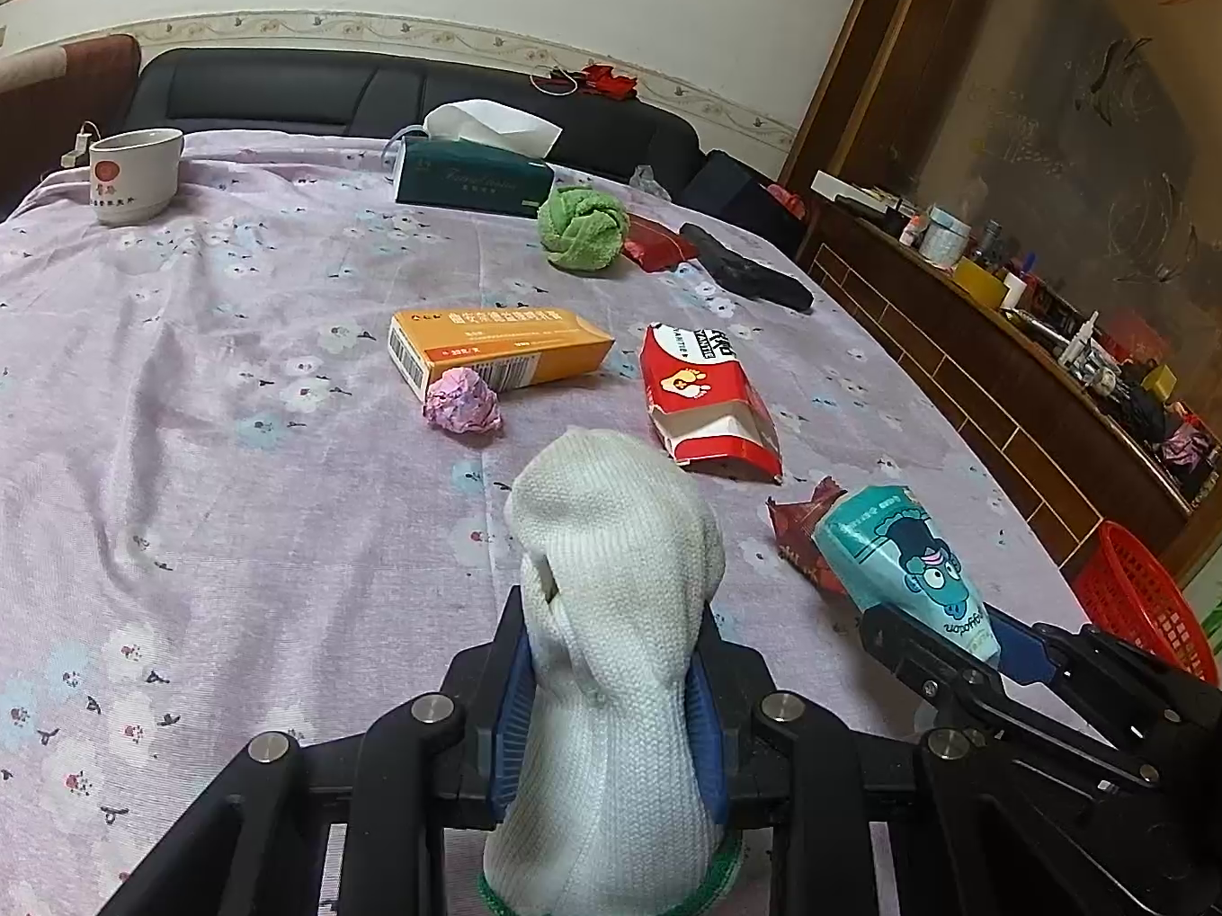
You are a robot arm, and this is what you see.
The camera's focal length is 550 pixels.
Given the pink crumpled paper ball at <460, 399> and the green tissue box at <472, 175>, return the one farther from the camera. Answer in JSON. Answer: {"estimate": "green tissue box"}
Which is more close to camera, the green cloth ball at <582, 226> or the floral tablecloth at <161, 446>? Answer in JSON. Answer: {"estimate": "floral tablecloth"}
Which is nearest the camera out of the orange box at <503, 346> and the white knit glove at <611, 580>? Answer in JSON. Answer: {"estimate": "white knit glove"}
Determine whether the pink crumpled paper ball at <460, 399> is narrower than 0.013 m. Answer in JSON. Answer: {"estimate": false}
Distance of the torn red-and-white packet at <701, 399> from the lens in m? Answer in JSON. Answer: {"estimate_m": 0.267}
